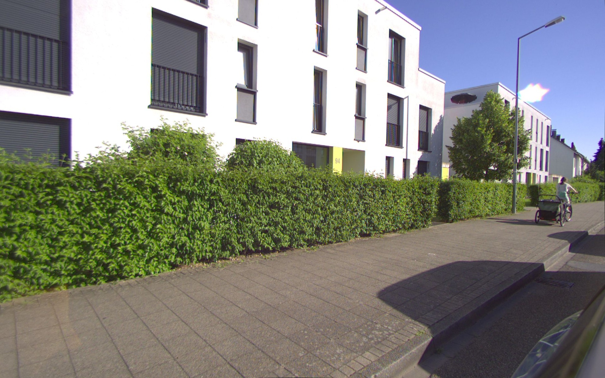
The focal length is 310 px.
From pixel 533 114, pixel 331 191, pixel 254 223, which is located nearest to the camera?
pixel 254 223

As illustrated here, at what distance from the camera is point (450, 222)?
10.5 m

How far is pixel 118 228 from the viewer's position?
4.14 meters

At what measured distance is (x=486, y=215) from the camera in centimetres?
1336

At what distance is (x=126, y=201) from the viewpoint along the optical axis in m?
4.06

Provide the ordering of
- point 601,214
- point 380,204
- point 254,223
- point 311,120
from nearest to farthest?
point 254,223 → point 380,204 → point 311,120 → point 601,214

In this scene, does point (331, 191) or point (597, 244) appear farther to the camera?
point (597, 244)

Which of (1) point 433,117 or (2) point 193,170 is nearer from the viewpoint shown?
(2) point 193,170

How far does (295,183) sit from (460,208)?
7.94m

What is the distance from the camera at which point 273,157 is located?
22.8 feet

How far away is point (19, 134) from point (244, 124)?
5113 millimetres

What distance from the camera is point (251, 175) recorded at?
5374 mm

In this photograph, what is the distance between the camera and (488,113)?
17.3 metres

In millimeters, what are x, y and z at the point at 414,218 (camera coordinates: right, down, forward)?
(3453, 956, 9273)

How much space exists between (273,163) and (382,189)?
2.94 metres

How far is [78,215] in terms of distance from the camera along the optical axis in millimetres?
3812

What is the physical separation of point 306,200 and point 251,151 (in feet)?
5.33

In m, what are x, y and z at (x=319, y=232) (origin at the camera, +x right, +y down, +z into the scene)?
(0.46, 0.96, 6.63)

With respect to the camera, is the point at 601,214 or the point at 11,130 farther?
the point at 601,214

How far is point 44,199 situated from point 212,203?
2076mm

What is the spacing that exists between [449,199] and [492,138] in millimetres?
7157

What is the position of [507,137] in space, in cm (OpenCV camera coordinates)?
(1119, -245, 1674)

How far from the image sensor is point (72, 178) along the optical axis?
366 cm
